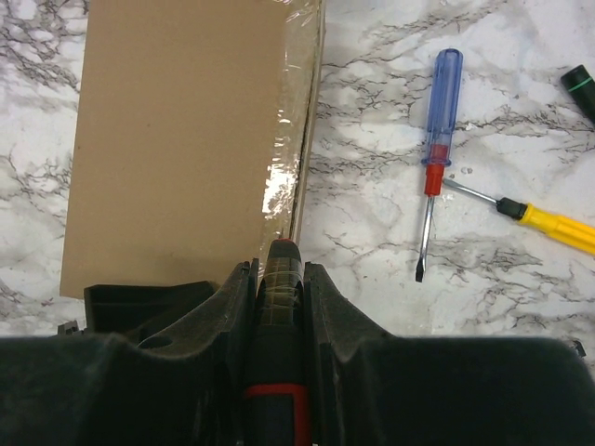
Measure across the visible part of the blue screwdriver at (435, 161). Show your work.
Physical size ~ 19.4 cm
Edges: (421, 281), (450, 49)
Size in the image = sqrt((450 - 421)**2 + (281 - 49)**2) = 234 px
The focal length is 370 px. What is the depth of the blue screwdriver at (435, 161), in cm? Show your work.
Distance from the camera = focal length * physical size / size in the image = 370 * 19.4 / 234 = 30.7 cm
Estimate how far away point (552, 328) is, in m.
0.305
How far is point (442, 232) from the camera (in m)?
0.314
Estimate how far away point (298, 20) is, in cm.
26.3
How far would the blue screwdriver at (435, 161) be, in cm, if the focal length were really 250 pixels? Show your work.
Distance from the camera = focal length * physical size / size in the image = 250 * 19.4 / 234 = 20.7 cm
